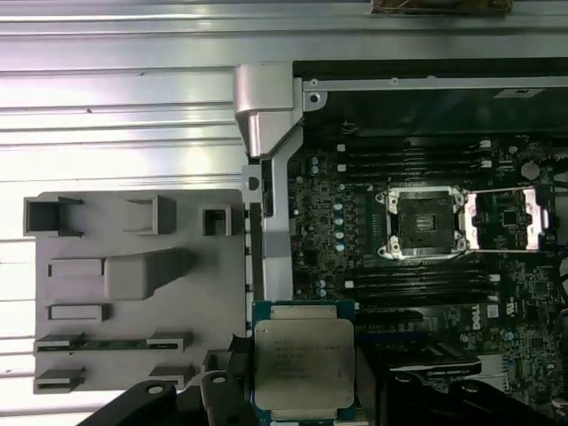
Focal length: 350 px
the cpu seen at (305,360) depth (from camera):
14.9 centimeters.
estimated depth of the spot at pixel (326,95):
21.6 centimeters.
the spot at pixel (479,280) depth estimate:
36.1 centimeters.
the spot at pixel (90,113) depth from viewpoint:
37.7 centimeters.
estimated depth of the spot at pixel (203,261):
36.9 centimeters.
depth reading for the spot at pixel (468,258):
36.5 centimeters.
